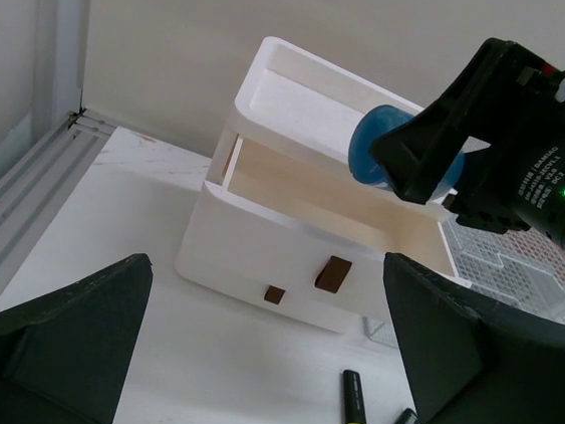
dist the surface at x=556, y=196 to the surface at x=463, y=309	6 inches
the surface at x=71, y=158 z distance from camera	25 inches
the surface at x=185, y=142 z-depth	30 inches
the surface at x=63, y=239 depth from viewpoint	20 inches
